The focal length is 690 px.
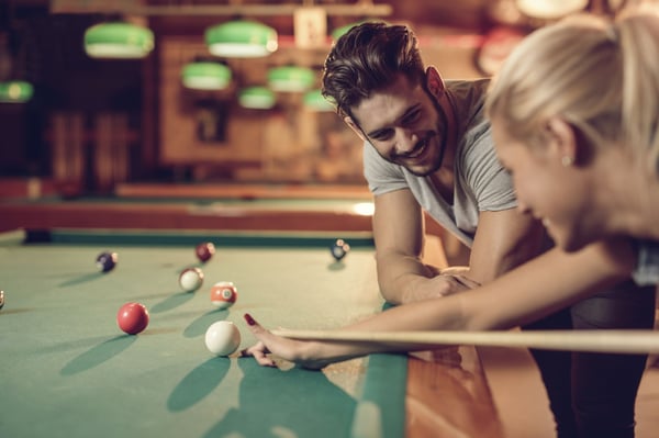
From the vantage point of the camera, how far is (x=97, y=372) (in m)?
1.31

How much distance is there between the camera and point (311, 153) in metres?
10.2

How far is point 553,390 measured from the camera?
2.35 meters

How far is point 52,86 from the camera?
36.0 feet

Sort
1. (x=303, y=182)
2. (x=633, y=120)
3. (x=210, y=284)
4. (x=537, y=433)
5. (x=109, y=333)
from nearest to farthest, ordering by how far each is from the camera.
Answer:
(x=633, y=120) < (x=109, y=333) < (x=210, y=284) < (x=537, y=433) < (x=303, y=182)

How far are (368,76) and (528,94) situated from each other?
80 centimetres

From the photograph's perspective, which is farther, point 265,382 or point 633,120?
point 265,382

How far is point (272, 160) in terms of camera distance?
10.1 m

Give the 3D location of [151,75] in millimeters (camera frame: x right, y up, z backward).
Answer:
(-2652, 2138, -10328)

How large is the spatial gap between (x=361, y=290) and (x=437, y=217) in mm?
325

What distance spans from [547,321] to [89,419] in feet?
5.28

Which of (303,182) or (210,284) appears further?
(303,182)

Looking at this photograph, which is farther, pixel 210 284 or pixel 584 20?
pixel 210 284

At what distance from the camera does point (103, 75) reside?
10992mm

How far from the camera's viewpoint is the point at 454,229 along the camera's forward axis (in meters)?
2.18

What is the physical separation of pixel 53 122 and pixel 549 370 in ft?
32.3

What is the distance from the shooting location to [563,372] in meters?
2.34

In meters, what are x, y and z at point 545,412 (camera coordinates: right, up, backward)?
(1.04, -0.93, -3.36)

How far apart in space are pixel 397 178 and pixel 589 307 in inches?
26.1

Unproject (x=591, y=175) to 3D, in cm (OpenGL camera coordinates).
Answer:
(39, 7, -103)

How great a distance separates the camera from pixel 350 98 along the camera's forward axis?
1.84m

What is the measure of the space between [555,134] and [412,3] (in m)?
9.21

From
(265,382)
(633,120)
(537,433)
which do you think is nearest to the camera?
(633,120)
